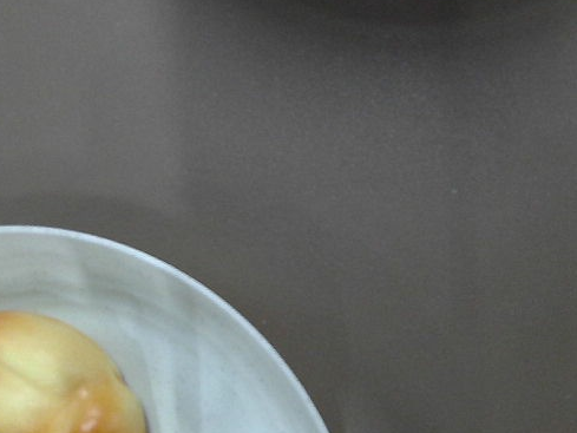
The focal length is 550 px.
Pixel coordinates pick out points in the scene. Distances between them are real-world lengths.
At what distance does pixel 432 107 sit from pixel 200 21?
8.3 cm

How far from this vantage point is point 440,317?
17.3cm

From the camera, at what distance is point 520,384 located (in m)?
0.170

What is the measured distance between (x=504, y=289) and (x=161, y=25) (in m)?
0.143

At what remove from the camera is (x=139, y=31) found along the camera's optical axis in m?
0.189

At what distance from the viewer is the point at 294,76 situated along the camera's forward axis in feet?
0.595

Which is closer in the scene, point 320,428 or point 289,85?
point 320,428

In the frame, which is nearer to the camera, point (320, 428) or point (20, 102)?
point (320, 428)

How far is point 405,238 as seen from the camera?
0.176m

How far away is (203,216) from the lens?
18.4 centimetres

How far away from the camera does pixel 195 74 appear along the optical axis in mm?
186

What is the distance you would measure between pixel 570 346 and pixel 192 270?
0.403ft

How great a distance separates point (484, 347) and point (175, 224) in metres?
0.108

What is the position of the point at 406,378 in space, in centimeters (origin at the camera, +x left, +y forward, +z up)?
(-3.8, 17.4, -5.2)

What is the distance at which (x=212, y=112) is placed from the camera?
18.5 cm

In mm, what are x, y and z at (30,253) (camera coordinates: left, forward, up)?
(82, 172, -12)

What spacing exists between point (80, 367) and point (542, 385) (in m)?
0.144

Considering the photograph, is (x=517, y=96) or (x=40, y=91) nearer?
(x=517, y=96)

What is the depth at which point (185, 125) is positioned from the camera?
0.186m

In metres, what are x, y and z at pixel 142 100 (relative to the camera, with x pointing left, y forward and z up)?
(0.050, 0.188, 0.040)

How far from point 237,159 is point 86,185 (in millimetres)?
54
